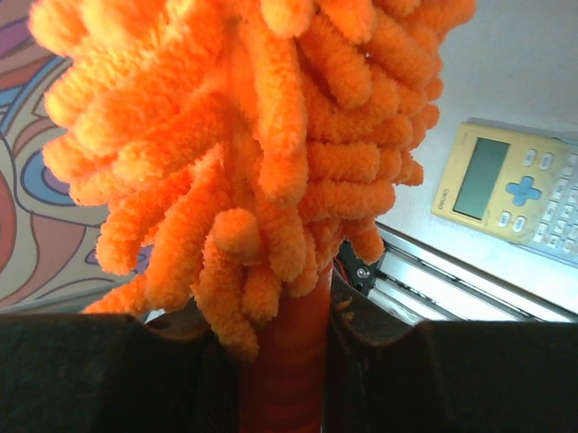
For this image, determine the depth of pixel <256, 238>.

7cm

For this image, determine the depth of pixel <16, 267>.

50cm

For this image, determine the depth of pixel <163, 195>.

8cm

